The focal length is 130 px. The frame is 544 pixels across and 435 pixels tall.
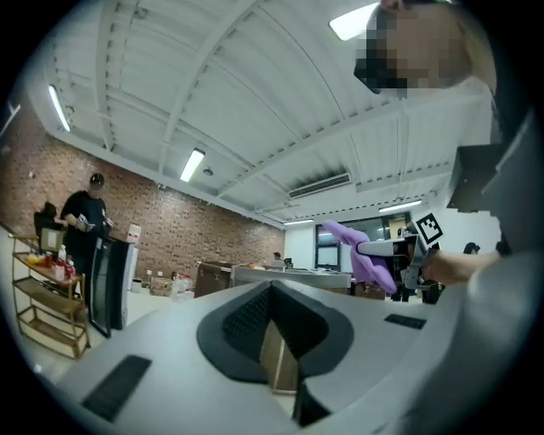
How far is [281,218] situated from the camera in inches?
275.27

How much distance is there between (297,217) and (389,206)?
14.004 feet

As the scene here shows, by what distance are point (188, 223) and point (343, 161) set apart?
499.8 centimetres

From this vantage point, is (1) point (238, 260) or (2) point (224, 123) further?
(1) point (238, 260)

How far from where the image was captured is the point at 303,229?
688.0 centimetres

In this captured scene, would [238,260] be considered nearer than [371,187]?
No

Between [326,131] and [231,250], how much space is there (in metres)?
5.04

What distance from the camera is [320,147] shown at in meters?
2.47

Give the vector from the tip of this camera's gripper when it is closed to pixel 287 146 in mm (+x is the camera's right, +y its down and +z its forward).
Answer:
(288, -1513, 2467)

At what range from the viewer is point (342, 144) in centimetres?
228.4

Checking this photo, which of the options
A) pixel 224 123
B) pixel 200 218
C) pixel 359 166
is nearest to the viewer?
pixel 224 123

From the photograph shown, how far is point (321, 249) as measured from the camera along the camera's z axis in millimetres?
6271

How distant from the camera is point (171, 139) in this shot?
2.32m

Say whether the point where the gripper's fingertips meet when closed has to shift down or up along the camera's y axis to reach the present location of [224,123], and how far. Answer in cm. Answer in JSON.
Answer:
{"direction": "up", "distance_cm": 181.1}

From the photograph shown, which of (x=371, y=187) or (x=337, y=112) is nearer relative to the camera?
(x=337, y=112)

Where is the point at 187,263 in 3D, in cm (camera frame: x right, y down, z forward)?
(-286.1, 165.8, 360.0)

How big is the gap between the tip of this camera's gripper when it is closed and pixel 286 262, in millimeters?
5096

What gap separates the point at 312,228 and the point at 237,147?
527.3cm

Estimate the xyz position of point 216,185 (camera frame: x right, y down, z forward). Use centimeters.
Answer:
(-211.0, -103.3, 439.3)

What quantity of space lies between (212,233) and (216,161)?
264.3 cm

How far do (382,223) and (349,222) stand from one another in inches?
58.03

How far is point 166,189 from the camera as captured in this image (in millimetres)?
3406

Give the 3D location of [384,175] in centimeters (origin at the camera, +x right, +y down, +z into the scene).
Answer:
(315.9, -109.9, 290.5)

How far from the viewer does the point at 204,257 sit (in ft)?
13.46

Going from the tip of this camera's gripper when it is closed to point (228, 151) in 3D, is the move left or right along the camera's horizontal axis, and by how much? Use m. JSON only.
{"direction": "left", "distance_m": 1.108}

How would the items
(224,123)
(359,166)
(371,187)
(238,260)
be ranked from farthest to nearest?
(238,260), (371,187), (359,166), (224,123)

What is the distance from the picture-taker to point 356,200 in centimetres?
439.5
